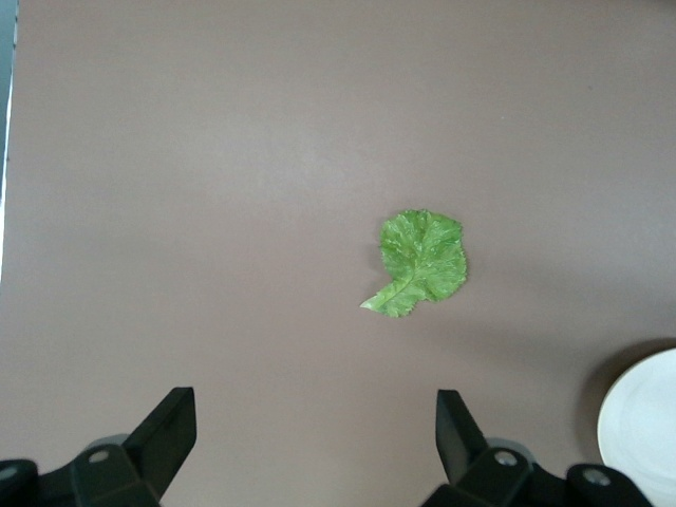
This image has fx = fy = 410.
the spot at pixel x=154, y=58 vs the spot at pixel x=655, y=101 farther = spot at pixel x=154, y=58
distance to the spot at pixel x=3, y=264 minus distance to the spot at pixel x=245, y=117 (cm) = 10.0
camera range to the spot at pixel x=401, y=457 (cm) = 59.3
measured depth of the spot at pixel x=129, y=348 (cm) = 65.6
